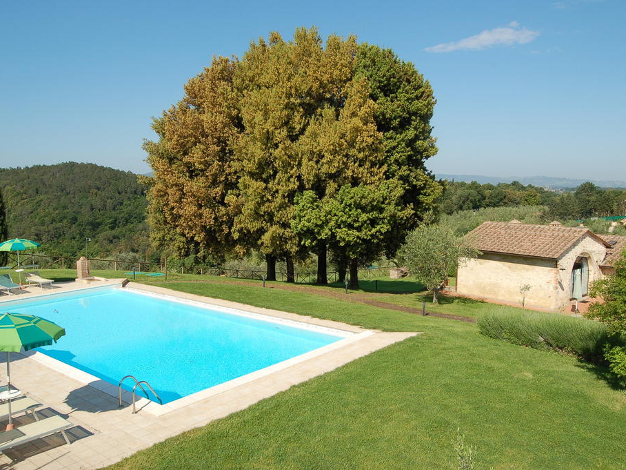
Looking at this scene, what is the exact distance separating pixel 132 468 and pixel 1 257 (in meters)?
29.1

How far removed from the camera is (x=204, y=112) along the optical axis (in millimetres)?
27217

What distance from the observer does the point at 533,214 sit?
222ft

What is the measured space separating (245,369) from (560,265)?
15.9 meters

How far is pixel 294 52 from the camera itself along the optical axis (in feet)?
83.6

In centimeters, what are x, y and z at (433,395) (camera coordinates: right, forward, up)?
(268, 969, -356)

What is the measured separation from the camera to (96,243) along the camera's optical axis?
7455 cm

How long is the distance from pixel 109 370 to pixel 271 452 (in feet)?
27.8

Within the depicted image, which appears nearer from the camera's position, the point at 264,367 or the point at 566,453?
the point at 566,453

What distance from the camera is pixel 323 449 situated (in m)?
7.56

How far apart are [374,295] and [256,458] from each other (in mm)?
16598

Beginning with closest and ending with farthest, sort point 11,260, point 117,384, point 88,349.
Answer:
point 117,384
point 88,349
point 11,260

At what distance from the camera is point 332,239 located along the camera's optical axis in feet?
76.8

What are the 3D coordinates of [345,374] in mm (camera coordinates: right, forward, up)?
(824, 10978, -3484)

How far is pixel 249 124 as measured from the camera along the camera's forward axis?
24511 millimetres

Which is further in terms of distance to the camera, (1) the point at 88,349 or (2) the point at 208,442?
(1) the point at 88,349

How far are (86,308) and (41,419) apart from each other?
43.6 feet

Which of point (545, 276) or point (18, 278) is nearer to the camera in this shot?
point (545, 276)

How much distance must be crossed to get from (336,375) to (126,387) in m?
5.54

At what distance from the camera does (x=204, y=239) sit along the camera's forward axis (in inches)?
1036

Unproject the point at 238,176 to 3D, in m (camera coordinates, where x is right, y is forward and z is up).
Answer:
(-4.39, 26.28, 3.49)

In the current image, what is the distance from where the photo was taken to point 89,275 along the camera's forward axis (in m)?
25.3

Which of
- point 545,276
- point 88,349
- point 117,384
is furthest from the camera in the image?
point 545,276
